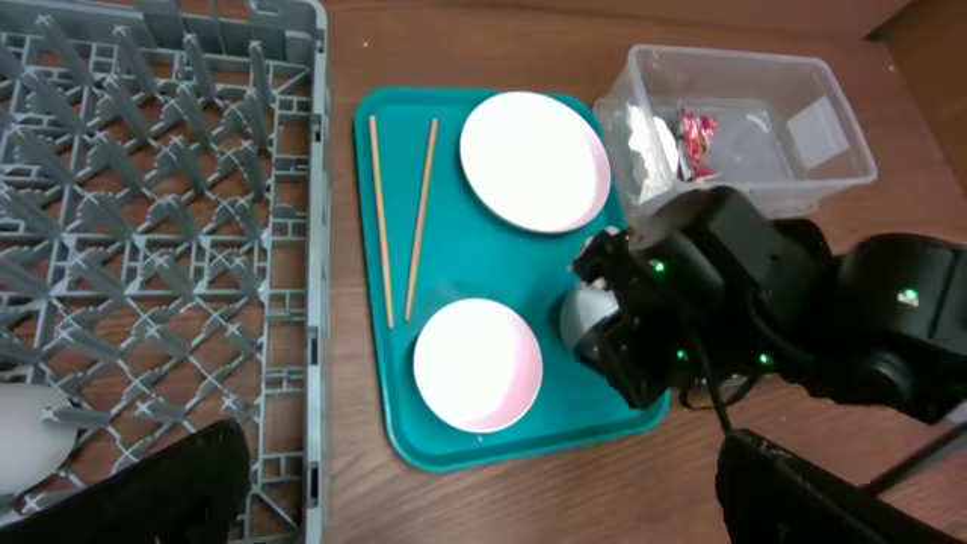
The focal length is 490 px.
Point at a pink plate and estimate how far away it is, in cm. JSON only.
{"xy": [532, 150], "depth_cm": 59.3}
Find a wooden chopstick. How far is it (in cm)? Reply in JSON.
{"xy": [431, 145], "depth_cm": 55.8}
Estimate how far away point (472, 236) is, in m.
0.537
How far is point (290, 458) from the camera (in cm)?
40.8
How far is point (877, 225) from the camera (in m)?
0.729
